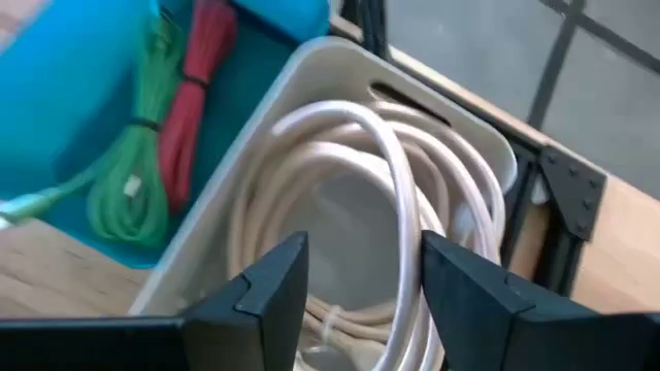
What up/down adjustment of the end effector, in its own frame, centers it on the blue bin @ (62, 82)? 0.045 m up
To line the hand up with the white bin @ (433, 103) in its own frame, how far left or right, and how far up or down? 0.044 m to the right, 0.033 m up
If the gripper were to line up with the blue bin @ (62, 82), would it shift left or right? Left
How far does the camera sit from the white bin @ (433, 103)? About 0.189 m
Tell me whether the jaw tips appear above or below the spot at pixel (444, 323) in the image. Above
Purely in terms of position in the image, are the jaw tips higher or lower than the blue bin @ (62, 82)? Lower
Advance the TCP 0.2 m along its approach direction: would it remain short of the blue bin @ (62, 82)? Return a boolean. False
